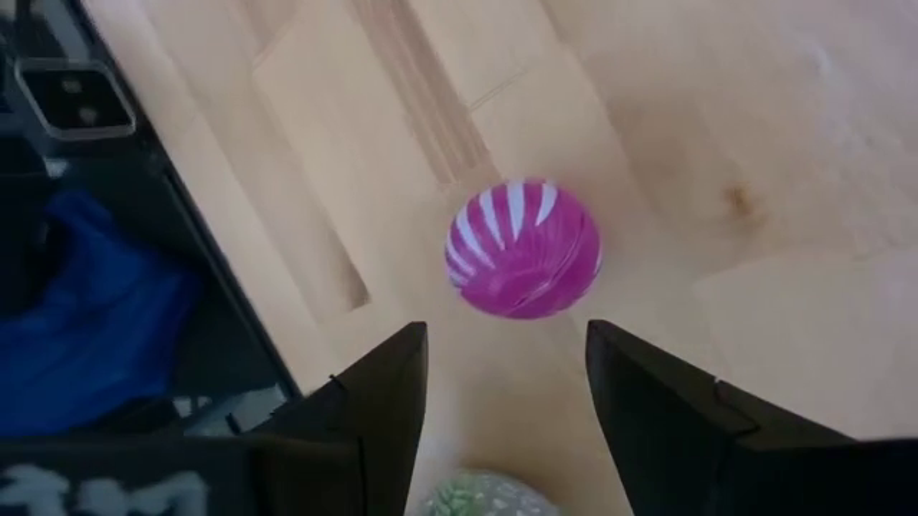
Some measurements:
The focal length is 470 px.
width of the striped magenta ball in scene ... 2.0 in.
